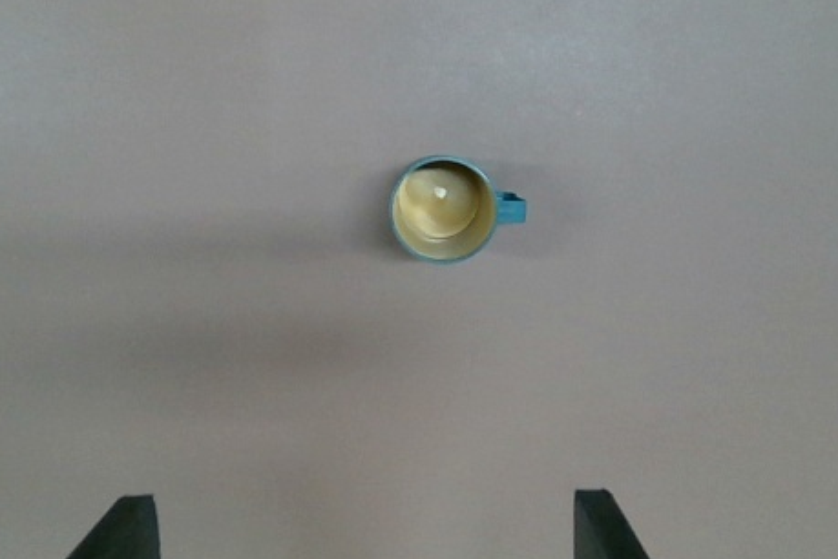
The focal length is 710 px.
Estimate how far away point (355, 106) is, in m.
0.615
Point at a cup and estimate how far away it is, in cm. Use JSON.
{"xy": [448, 209], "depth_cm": 62.6}
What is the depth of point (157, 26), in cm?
60.7
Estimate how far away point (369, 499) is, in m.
0.679
